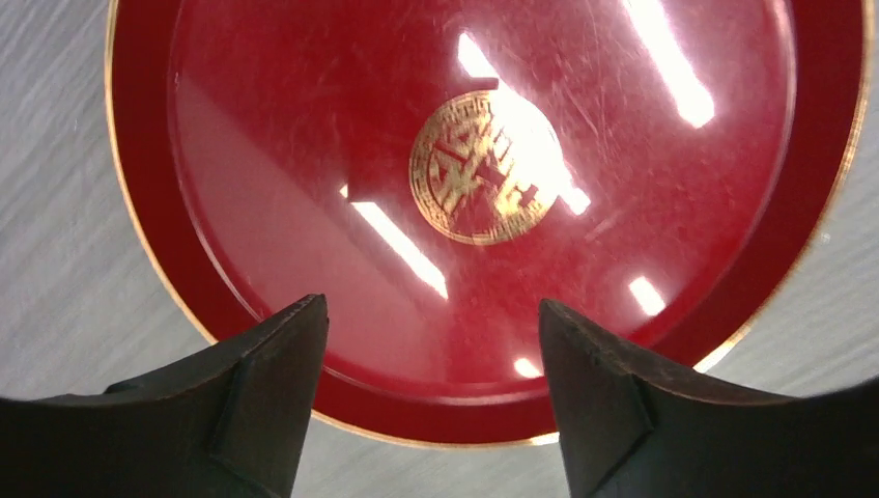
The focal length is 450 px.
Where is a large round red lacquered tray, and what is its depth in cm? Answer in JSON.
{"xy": [294, 106], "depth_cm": 19.1}
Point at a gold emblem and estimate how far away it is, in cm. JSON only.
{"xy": [486, 150], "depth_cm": 20.4}
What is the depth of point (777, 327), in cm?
25.6
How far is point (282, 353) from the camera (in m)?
0.109
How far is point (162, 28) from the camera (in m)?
0.171
